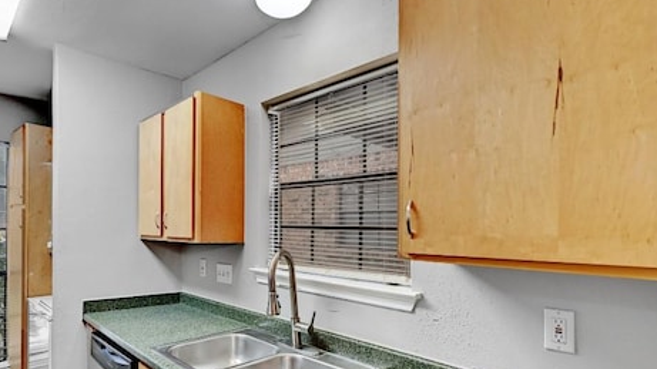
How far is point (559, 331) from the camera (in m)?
1.085
